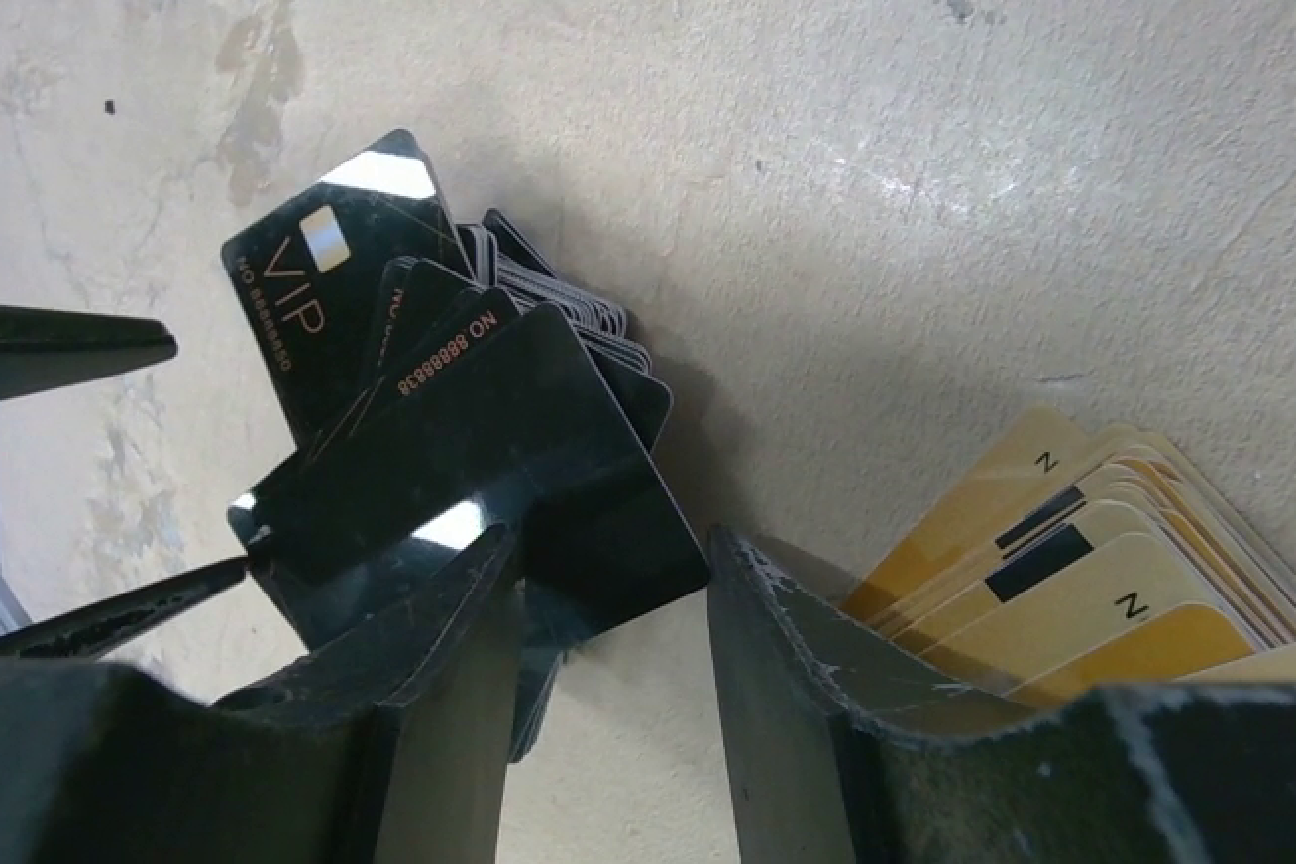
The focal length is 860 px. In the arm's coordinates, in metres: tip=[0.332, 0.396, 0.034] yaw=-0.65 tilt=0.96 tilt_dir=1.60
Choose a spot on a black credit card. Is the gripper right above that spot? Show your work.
Black credit card: at (306, 260)
Spot straight below the gripper: (617, 552)
Offset right in the picture ≈ -0.062 m
Offset up in the picture ≈ 0.051 m
Picture right, in the arm's axes = (cos(yaw), sin(yaw)) = (cos(-0.65), sin(-0.65)) = (0.796, -0.605)
Picture up, in the arm's axes = (-sin(yaw), cos(yaw)) = (0.605, 0.796)
Move = offset right × picture right + offset up × picture up = -0.062 × (0.796, -0.605) + 0.051 × (0.605, 0.796) = (-0.018, 0.078) m
Goal = tip + move = (0.332, 0.396) + (-0.018, 0.078) = (0.314, 0.474) m
Distance to move = √((-0.018)² + 0.078²) = 0.080 m
Lined up (within 0.02 m)? 0.080 ≥ 0.02, so no
